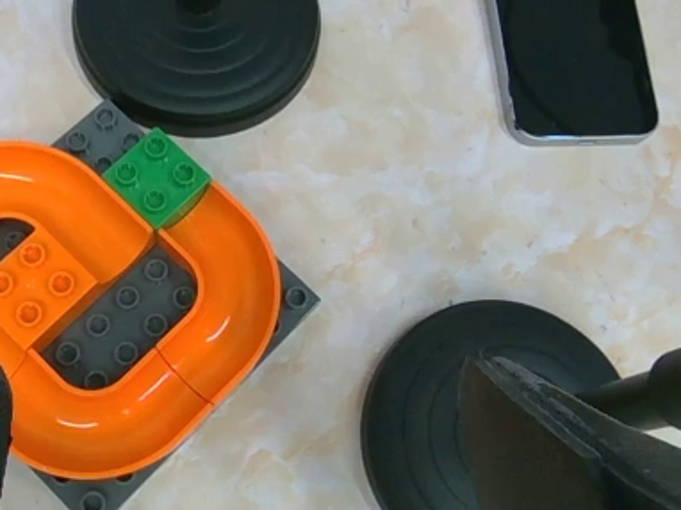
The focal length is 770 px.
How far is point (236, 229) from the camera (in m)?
0.308
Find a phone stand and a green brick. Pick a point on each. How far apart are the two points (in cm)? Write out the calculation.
Phone stand: at (196, 11), depth ≈ 33.6 cm
Green brick: at (155, 175), depth ≈ 30.5 cm
Difference across the image ≈ 7.7 cm
Depth difference = 33.6 − 30.5 = 3.1 cm
Distance = √(difference across the image² + depth difference²) = √(7.7² + 3.1²) = 8.3 cm
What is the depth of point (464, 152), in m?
0.350
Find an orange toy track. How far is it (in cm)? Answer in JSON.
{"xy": [88, 434], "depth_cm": 28.0}
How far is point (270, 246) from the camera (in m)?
0.303
